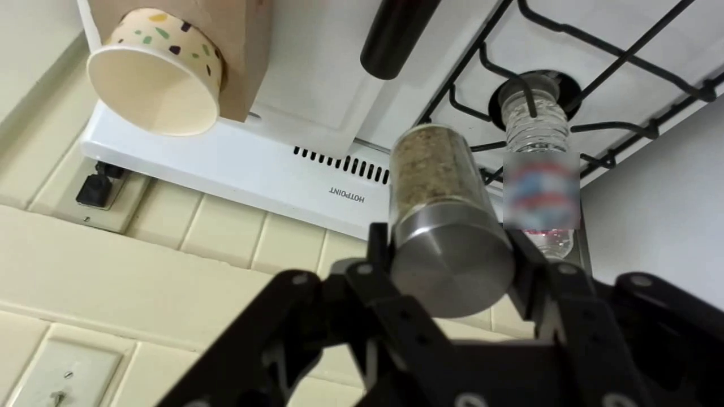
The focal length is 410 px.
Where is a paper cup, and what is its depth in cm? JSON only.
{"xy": [156, 65], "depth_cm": 27.6}
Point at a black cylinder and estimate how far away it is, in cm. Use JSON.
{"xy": [398, 43], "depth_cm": 32.9}
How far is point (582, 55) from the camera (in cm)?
41.9
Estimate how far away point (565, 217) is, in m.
0.383
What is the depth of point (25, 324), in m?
0.418
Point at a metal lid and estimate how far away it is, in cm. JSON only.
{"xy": [453, 264], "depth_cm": 14.4}
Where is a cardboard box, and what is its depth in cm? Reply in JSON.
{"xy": [232, 21], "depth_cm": 28.0}
